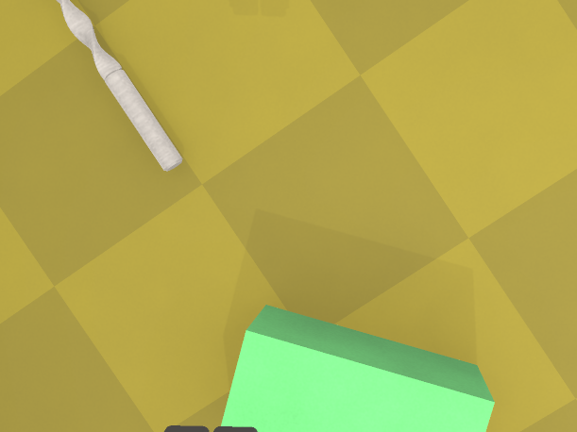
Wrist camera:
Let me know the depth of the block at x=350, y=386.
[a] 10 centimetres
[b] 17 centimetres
b
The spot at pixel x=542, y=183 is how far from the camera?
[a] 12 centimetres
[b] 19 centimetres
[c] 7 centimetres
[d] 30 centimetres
b
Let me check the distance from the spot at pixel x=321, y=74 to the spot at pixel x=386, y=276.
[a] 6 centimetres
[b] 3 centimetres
a
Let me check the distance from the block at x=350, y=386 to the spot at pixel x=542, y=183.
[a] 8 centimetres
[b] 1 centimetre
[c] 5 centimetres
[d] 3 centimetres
a
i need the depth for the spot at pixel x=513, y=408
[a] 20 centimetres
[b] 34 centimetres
a
